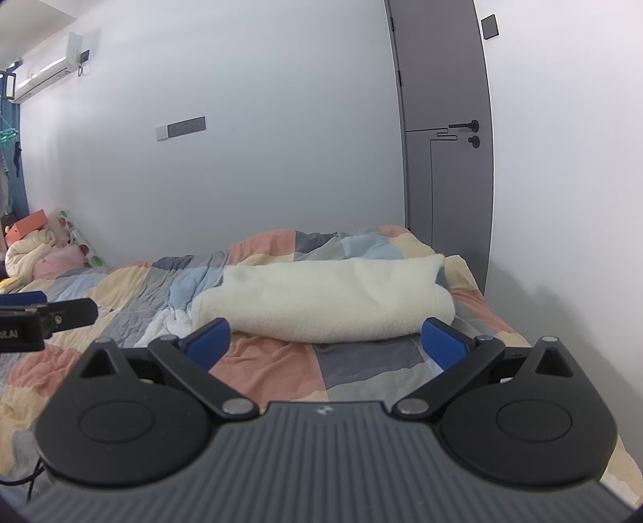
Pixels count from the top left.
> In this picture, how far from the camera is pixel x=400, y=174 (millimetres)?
1912 millimetres
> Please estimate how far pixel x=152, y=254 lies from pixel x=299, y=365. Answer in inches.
72.0 inches
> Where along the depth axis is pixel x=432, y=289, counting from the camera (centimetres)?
45.4 centimetres
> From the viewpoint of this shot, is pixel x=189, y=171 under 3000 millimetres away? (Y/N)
Y
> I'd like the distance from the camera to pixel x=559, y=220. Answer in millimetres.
678 millimetres
